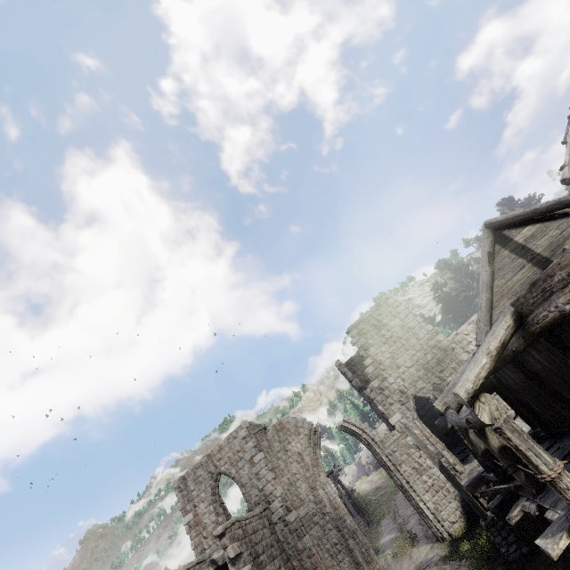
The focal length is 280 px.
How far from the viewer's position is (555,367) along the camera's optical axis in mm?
6609

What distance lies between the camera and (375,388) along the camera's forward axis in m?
17.5

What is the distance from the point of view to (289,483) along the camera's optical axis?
16.4 meters

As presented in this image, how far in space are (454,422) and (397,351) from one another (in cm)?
958

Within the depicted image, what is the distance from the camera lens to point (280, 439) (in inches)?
698

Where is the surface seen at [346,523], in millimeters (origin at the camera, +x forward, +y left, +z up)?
(14609, -3127, -12213)

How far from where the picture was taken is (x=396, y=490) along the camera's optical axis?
26.7 metres

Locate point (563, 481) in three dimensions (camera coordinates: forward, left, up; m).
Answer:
(5.11, -4.99, -3.52)

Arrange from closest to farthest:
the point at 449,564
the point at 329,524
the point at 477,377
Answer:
the point at 477,377
the point at 449,564
the point at 329,524

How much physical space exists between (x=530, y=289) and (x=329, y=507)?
49.8 ft

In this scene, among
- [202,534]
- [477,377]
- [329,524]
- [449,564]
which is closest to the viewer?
[477,377]

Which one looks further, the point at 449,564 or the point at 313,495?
the point at 313,495

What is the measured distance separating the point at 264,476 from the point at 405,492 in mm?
7682

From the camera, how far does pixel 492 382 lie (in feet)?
37.9

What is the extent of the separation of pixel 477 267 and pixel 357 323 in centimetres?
7698

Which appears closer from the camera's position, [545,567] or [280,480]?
[545,567]

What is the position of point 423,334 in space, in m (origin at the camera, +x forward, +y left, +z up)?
(18.17, -8.83, -3.15)

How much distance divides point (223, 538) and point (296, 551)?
5.18 meters

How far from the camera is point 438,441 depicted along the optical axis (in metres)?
15.4

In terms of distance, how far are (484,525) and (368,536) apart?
659 inches

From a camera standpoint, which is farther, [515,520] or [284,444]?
[284,444]

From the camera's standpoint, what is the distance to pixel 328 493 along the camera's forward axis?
1549cm

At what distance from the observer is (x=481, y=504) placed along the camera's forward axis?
12.2 meters
